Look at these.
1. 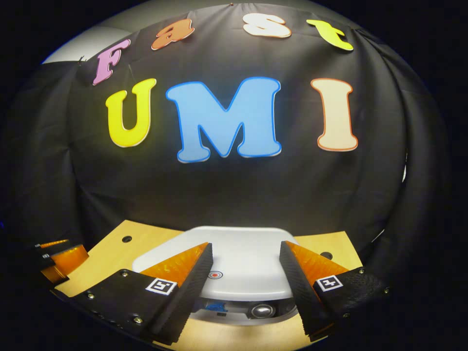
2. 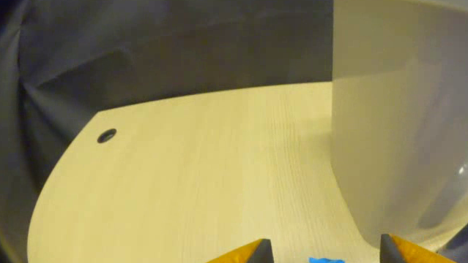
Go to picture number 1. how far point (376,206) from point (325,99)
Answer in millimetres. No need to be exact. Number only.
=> 551
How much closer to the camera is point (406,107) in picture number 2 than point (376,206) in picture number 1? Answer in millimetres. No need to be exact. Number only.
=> 365
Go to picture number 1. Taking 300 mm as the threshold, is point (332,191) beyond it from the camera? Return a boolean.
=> true
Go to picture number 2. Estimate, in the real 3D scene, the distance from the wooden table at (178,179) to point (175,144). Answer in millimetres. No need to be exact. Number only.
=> 100
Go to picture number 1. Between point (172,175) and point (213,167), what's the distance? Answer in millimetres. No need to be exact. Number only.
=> 155
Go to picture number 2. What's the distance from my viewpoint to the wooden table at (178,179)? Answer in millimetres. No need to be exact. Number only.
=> 353
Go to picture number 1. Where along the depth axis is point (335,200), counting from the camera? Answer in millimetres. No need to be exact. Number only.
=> 494
